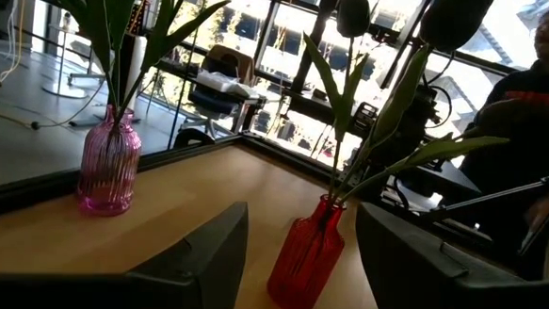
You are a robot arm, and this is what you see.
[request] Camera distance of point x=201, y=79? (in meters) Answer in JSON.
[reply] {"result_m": 2.15}
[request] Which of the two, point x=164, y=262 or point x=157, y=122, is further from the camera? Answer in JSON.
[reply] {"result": "point x=157, y=122"}
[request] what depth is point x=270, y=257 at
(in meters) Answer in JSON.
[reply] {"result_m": 0.41}
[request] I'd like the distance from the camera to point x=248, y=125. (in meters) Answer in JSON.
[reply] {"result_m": 2.46}
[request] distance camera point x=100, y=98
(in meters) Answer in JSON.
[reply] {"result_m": 3.45}
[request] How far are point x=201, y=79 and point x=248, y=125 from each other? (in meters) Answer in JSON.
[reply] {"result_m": 0.52}
